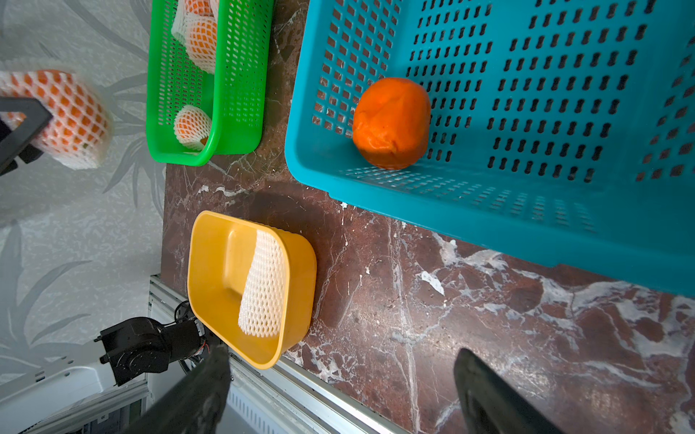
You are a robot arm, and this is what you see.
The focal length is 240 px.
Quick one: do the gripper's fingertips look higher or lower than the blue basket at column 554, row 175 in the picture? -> lower
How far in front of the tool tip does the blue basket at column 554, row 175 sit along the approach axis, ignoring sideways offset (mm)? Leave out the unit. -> 124
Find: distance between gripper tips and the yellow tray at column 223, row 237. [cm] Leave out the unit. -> 40.0
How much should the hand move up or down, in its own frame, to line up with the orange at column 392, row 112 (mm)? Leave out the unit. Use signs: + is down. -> -71
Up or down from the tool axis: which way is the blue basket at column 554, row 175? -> up
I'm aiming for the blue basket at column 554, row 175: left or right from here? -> right
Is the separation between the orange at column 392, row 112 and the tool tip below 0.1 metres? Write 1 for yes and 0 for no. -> 0
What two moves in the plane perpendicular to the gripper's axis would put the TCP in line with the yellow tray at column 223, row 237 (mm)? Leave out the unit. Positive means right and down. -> -210, 135
